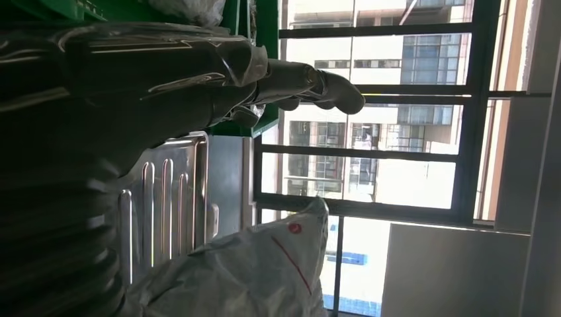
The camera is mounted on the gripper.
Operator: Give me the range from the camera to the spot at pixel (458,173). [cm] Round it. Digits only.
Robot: 270
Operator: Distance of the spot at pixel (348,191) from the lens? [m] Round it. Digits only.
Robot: 3.07
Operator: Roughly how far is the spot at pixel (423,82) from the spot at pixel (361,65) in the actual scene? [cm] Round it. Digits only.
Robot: 59
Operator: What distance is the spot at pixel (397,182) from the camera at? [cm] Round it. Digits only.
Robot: 292
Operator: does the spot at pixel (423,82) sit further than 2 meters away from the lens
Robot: yes
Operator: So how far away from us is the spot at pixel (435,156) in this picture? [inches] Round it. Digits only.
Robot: 109
